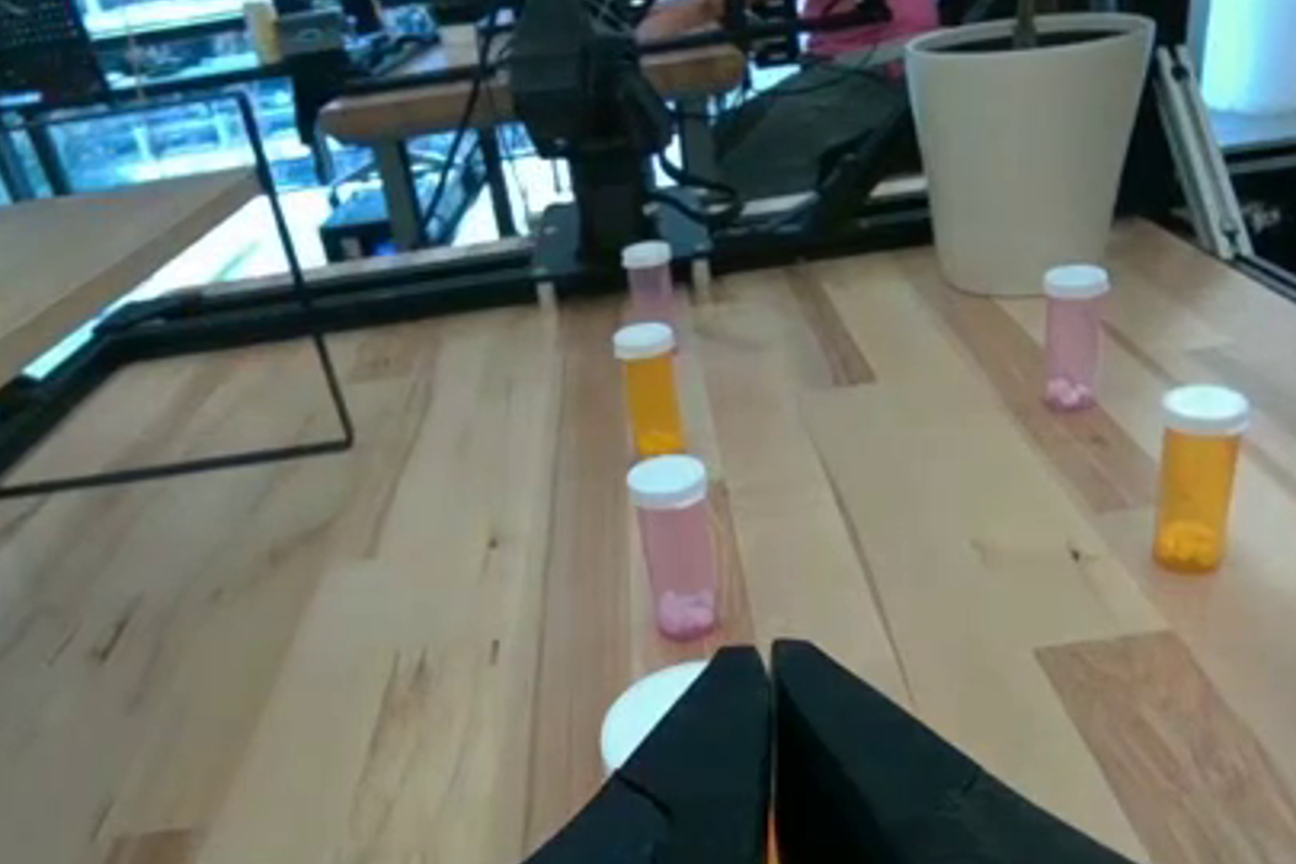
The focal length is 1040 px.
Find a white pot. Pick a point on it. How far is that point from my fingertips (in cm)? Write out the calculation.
Where the fingertips would meet: pixel (759, 689), depth ≈ 11.0 cm
White pot: pixel (1025, 113), depth ≈ 55.9 cm
Forward = object depth - fingertip depth = 55.9 - 11.0 = 44.9 cm
Right of the fingertips ≈ 18.6 cm
Down from the fingertips ≈ -23.3 cm
Total distance = √(forward² + right² + down²) = √(44.9² + 18.6² + (-23.3)²) = 53.9 cm
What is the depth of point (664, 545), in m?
0.35
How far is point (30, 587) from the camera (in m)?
0.47
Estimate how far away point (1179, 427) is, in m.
0.34
